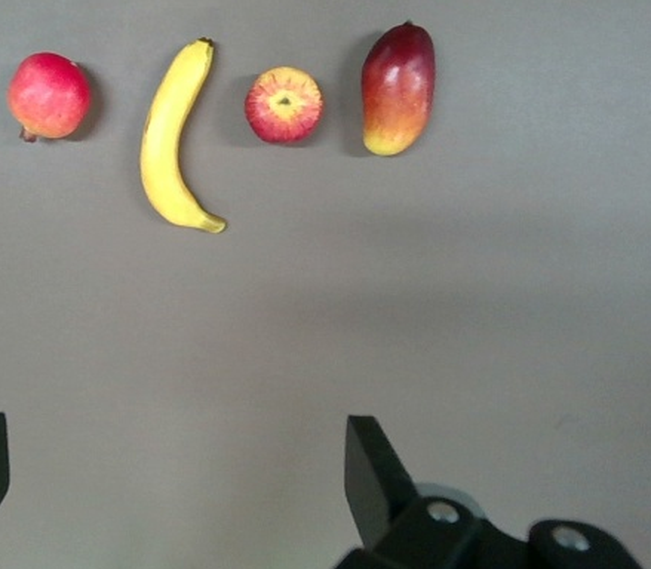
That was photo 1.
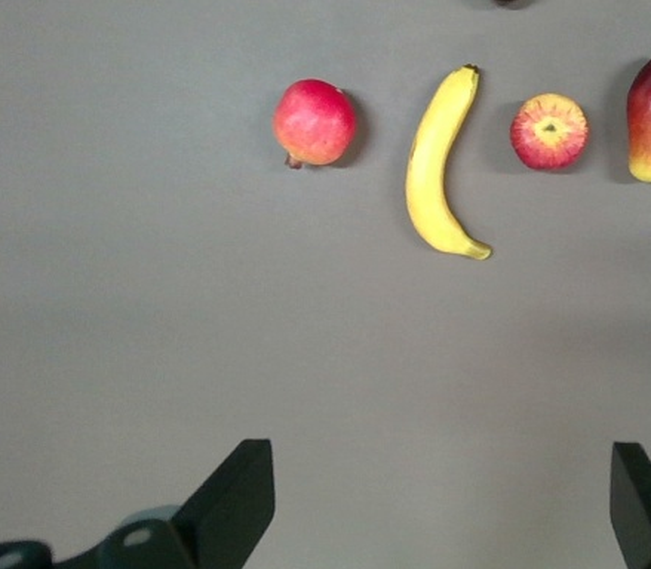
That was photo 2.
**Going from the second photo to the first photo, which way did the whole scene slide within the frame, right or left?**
left

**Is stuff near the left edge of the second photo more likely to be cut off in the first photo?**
yes

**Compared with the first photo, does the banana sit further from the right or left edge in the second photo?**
left

